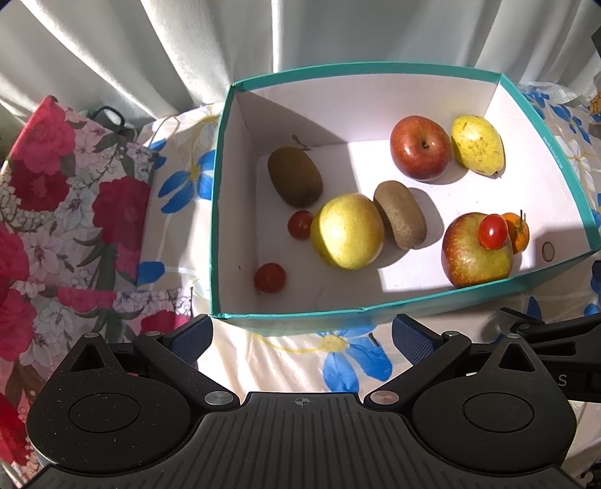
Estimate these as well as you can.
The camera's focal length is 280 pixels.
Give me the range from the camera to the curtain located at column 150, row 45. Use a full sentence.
As far as I can tell, the curtain located at column 150, row 45 is 27 centimeters from the camera.
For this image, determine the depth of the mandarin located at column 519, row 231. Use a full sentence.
From where the picture was taken, the mandarin located at column 519, row 231 is about 21 centimeters away.
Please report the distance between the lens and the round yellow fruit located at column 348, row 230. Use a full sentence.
The camera depth at the round yellow fruit located at column 348, row 230 is 21 centimeters.
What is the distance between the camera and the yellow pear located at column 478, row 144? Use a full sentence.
The yellow pear located at column 478, row 144 has a depth from the camera of 23 centimeters.
